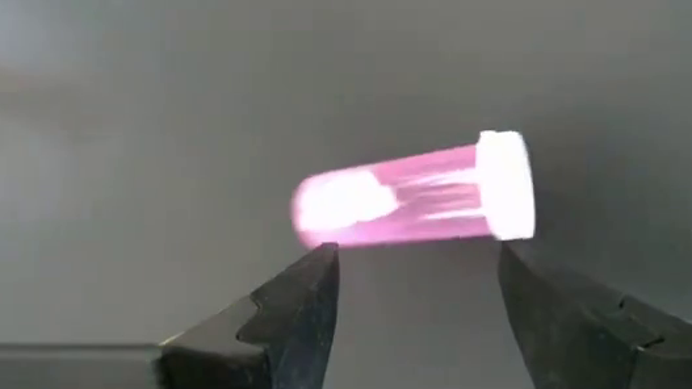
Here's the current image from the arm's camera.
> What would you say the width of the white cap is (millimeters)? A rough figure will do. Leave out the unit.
12
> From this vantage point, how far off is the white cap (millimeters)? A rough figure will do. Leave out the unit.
101
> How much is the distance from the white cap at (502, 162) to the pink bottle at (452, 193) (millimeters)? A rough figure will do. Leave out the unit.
14
